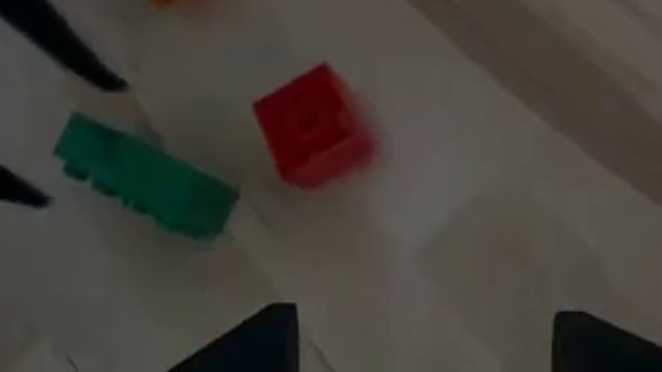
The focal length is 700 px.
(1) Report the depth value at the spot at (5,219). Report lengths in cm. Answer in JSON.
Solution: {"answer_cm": 32.0}
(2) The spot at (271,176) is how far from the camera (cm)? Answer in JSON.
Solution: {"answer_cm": 27.6}
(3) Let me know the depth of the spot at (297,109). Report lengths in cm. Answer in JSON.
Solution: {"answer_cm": 24.9}
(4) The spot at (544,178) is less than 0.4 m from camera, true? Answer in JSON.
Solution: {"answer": true}
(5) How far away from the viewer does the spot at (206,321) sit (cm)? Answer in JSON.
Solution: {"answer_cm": 27.2}
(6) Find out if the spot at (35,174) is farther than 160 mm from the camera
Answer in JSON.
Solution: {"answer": true}
